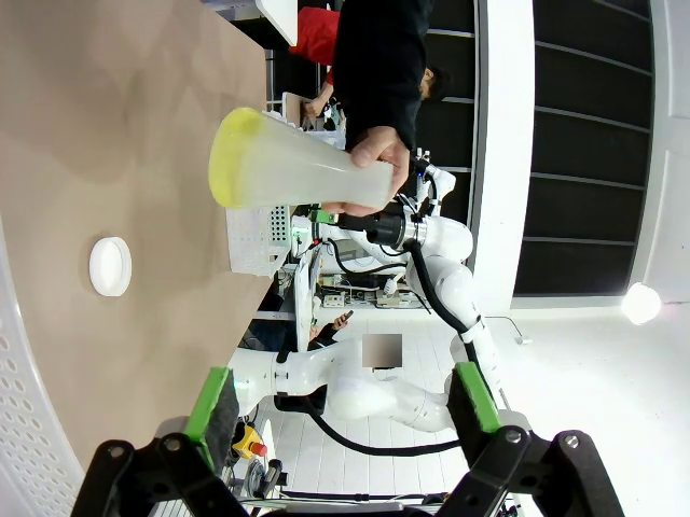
Depth comparison between the surface at [589, 340] and the surface at [40, 158]: which is farther? Use a full sentence.
Measured from the camera, the farther of the surface at [589, 340] and the surface at [40, 158] is the surface at [589, 340].
If I drew a straight line from the surface at [543, 400] to the surface at [589, 340], how long would it be? Use a full sentence.
The straight-line distance between the surface at [543, 400] and the surface at [589, 340] is 1.37 meters.
how far behind the surface at [293, 111], depth-wise, is the surface at [568, 194]? Use a full sentence.
Measured from the camera, the surface at [568, 194] sits behind the surface at [293, 111] by 2.47 meters.
